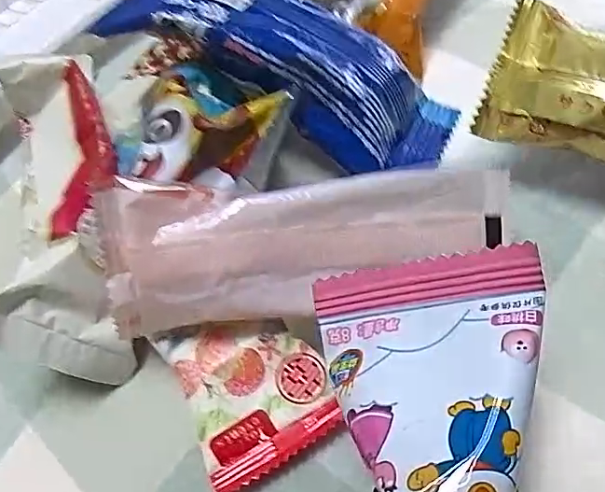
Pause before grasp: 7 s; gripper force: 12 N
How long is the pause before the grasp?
The pause before the grasp is 7 s.
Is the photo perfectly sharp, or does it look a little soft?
It looks a little soft, with some blurry detail on the wrappers.
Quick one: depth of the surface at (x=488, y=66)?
Approximately 22.5 cm.
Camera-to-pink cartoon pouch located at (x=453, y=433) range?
Maybe 9.3 cm.
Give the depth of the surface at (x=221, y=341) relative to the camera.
I'd estimate 15.5 cm.
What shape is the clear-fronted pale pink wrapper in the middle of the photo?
It is a long, narrow rectangle.
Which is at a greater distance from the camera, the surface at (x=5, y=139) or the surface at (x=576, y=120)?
The surface at (x=5, y=139), I'd say.
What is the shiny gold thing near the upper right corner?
A gold-wrapped snack or candy
